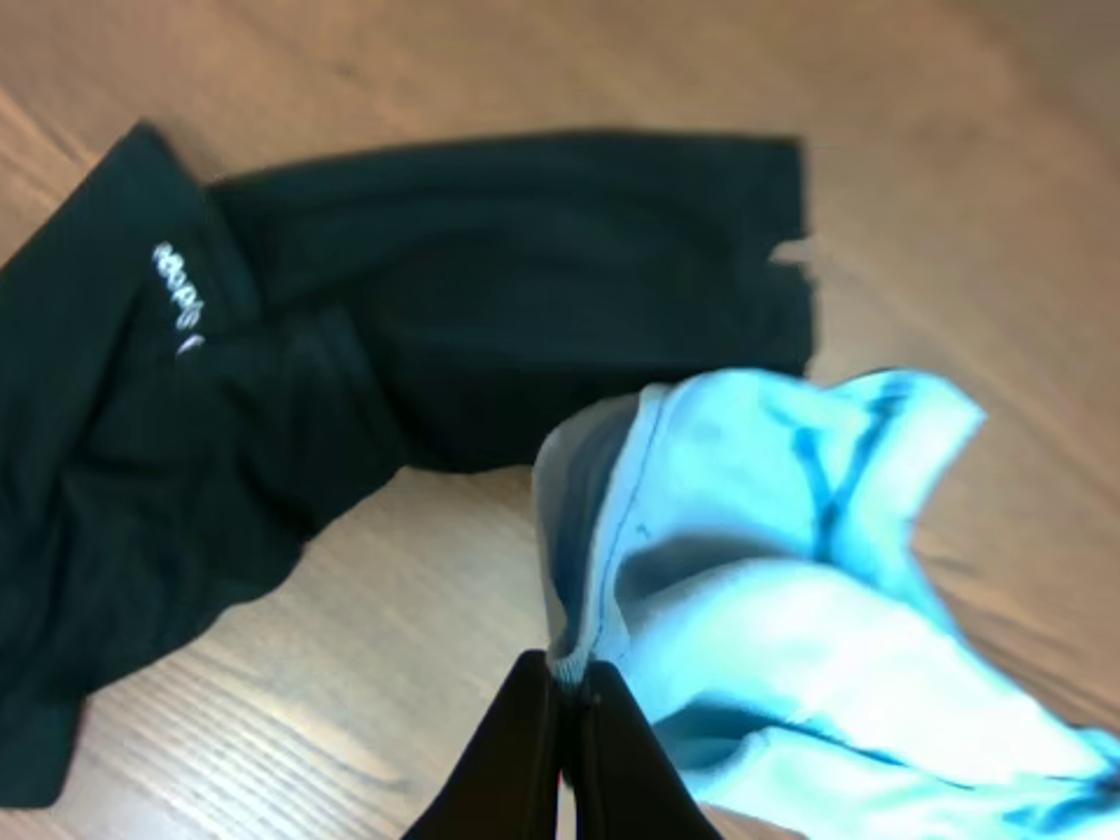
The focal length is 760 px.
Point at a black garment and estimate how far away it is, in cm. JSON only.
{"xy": [409, 299], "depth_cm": 37.6}
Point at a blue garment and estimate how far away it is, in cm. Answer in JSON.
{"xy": [736, 486], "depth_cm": 39.5}
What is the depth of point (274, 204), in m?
0.380
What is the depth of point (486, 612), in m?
0.410
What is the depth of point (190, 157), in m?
0.390
